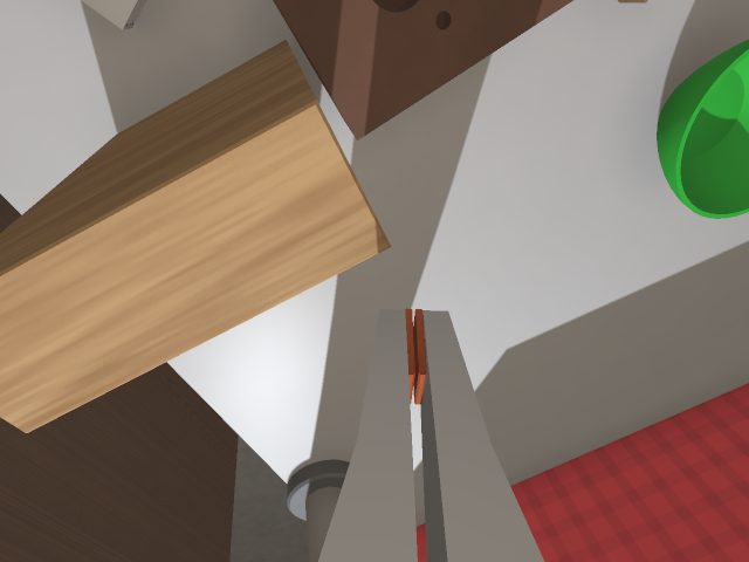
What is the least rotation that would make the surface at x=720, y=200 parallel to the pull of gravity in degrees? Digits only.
21
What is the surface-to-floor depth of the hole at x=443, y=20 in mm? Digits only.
11
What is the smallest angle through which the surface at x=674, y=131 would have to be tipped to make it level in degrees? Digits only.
71
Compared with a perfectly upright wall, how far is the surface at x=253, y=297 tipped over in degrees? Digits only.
90
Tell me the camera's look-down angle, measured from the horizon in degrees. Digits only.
56
